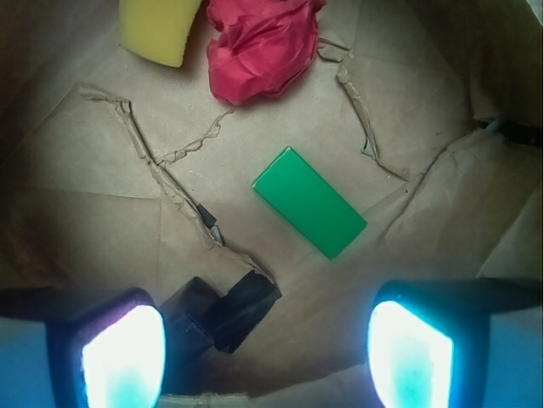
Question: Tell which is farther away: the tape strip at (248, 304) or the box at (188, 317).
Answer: The tape strip, by depth.

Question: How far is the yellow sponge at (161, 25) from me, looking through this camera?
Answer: The depth is 11.5 centimeters.

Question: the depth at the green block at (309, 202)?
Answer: It's about 14.8 centimeters away.

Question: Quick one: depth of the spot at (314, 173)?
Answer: 14.6 centimeters from the camera.

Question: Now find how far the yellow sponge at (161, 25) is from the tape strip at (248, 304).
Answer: 15.0 centimeters or so.

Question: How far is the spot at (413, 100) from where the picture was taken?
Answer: It's roughly 14.8 centimeters from the lens.

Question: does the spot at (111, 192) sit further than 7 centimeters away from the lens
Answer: yes

